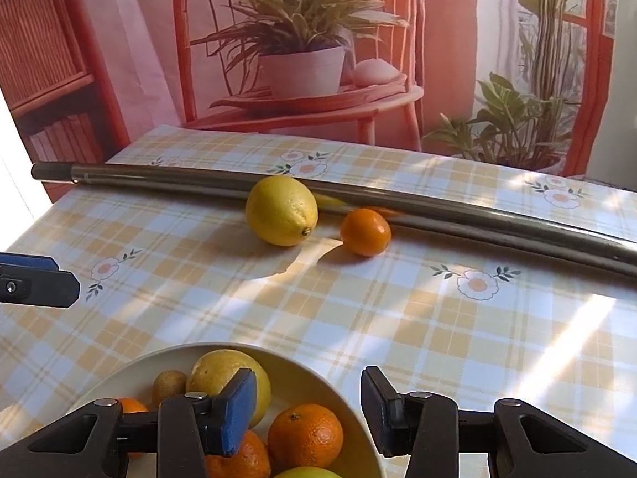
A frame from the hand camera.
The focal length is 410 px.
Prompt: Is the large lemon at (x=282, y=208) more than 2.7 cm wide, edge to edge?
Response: yep

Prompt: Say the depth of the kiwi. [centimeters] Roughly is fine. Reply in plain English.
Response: I'd estimate 22 cm.

